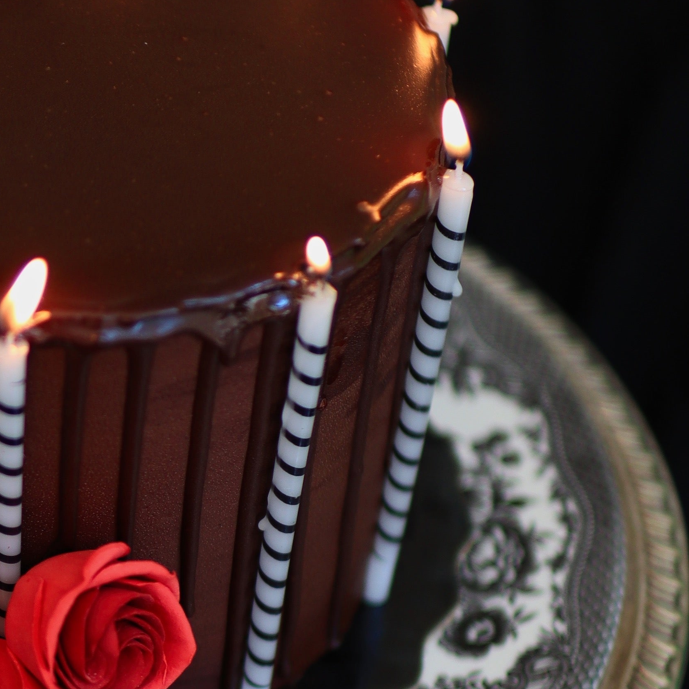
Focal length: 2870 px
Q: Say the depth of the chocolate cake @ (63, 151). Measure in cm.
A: approximately 55 cm
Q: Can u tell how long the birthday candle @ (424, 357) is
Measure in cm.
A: approximately 10 cm
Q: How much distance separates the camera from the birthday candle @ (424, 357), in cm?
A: approximately 59 cm
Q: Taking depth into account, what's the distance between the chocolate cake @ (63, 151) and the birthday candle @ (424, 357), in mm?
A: approximately 94 mm
